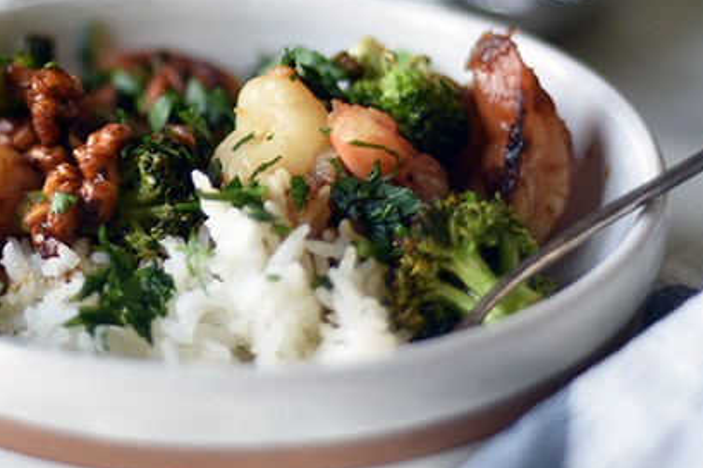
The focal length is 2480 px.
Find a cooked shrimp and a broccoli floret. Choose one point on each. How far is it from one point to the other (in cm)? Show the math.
Cooked shrimp: pixel (519, 135), depth ≈ 52.4 cm
Broccoli floret: pixel (459, 264), depth ≈ 49.6 cm
Gap across the image ≈ 3.0 cm
Depth gap = 52.4 - 49.6 = 2.8 cm
Total distance = √(gap across the image² + depth gap²) = √(3.0² + 2.8²) = 4.1 cm
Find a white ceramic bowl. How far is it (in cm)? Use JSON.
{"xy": [215, 406], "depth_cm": 45.7}
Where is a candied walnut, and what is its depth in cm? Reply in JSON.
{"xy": [78, 191], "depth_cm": 51.9}
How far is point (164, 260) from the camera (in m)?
0.508
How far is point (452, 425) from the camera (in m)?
0.472
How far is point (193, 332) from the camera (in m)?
0.488
